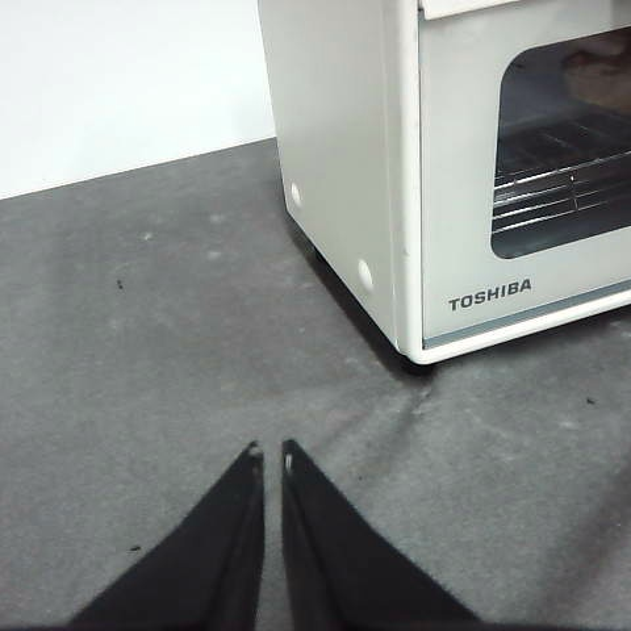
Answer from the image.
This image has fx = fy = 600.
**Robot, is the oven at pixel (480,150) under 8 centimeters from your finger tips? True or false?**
False

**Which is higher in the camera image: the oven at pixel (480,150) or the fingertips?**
The oven at pixel (480,150)

